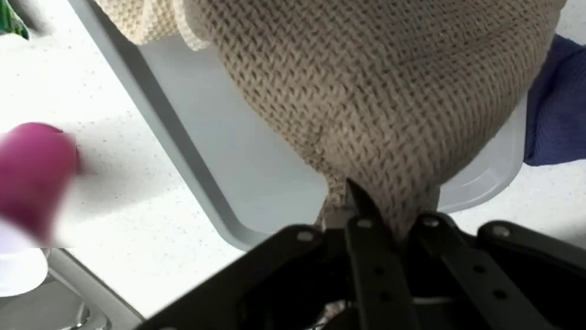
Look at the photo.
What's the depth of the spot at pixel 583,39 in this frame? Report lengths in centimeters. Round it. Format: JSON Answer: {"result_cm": 34}
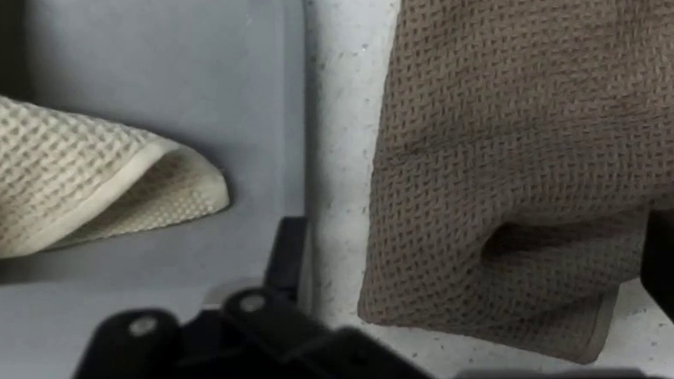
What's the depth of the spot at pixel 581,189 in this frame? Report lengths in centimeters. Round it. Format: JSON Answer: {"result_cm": 23}
